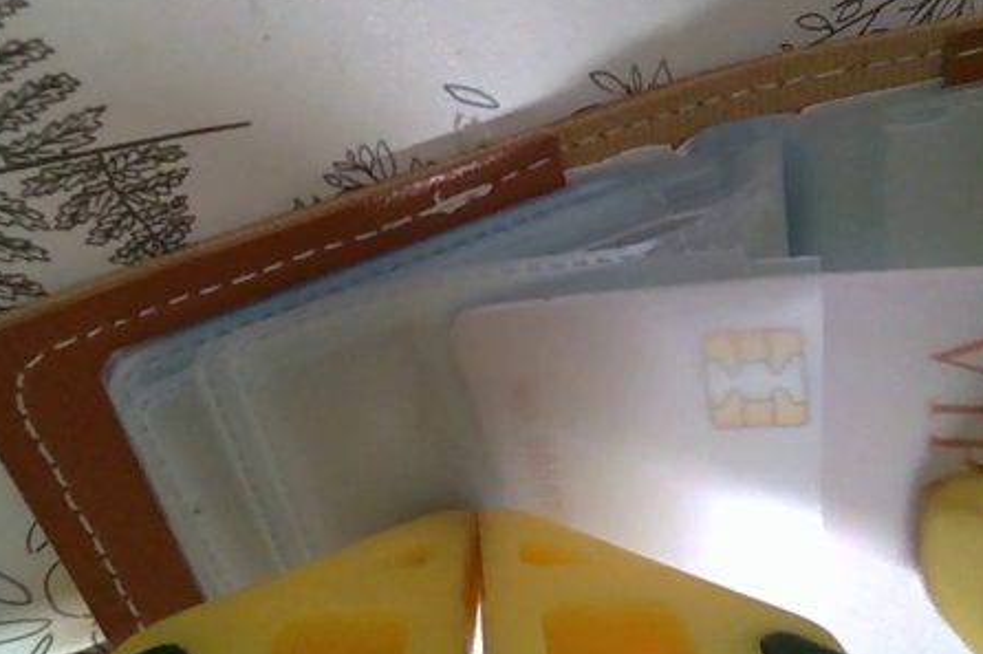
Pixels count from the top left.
Operator: Is the target, the card holder at (x=34, y=364), left or right of where the fingers are?
Robot: I'd say left.
Operator: What vertical offset, in the gripper frame, lies between the card holder at (x=34, y=364) and the gripper's approach axis?
Robot: Should be 1 inch up.
Operator: Estimate the distance from the camera to the card holder at (x=34, y=364).
Robot: Roughly 3 inches.
